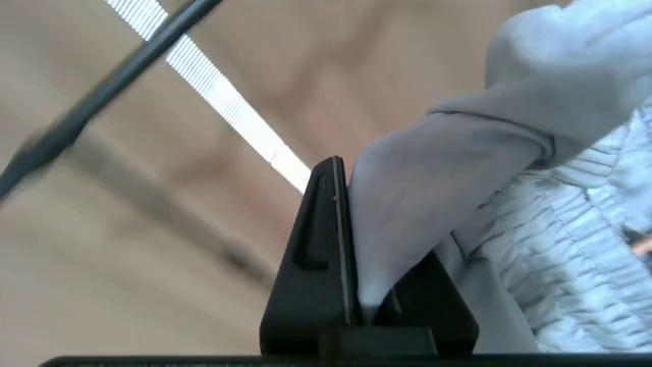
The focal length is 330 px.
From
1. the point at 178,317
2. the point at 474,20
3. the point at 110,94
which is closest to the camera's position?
the point at 110,94

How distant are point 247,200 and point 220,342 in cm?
53.1

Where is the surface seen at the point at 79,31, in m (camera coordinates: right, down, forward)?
(-0.408, -0.250, 0.565)

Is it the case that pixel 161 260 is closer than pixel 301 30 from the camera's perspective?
No

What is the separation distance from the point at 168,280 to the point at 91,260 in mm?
183

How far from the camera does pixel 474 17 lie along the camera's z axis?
2.445 ft

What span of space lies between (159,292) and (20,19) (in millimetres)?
658

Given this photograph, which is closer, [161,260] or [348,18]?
[348,18]

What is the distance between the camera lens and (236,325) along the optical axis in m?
1.061

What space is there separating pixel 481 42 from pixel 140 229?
0.891 meters

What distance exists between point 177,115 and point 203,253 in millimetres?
361

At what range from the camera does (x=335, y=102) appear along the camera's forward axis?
2.458 ft

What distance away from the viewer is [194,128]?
707mm

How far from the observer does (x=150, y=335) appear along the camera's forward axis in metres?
0.961

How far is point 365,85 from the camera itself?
2.465 ft

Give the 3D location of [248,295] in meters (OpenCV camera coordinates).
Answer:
(-0.216, 0.334, 0.973)

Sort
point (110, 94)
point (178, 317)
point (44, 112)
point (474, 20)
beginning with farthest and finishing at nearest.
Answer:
point (178, 317)
point (474, 20)
point (44, 112)
point (110, 94)

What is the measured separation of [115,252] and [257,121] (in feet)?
1.542

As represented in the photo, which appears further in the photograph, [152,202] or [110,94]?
[152,202]

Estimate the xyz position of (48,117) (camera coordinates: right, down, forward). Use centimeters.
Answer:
(-49.5, -11.2, 60.5)

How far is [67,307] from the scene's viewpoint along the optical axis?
2.754ft

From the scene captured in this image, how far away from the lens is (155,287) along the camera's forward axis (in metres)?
0.887

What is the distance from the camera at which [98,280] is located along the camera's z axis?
82.6cm
